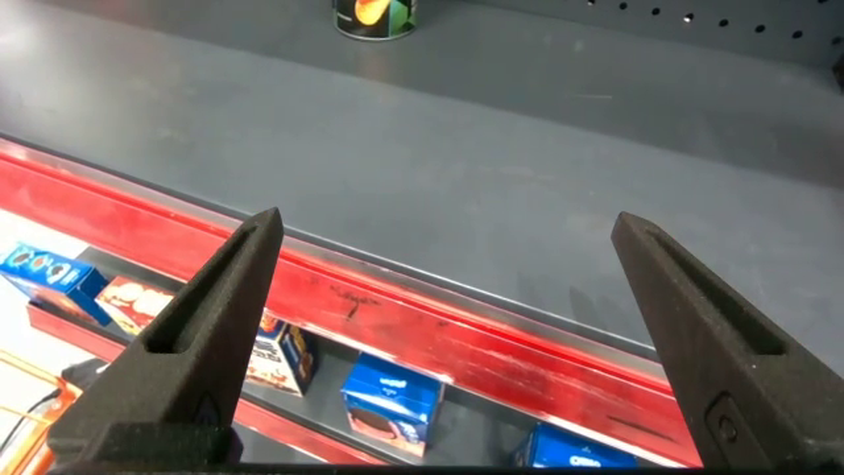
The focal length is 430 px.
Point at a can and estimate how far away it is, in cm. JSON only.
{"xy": [376, 20], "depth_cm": 31.8}
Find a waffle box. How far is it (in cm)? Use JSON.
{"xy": [391, 395], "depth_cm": 44.2}
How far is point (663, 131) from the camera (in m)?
0.27
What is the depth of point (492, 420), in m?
0.55
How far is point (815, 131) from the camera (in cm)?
27.1
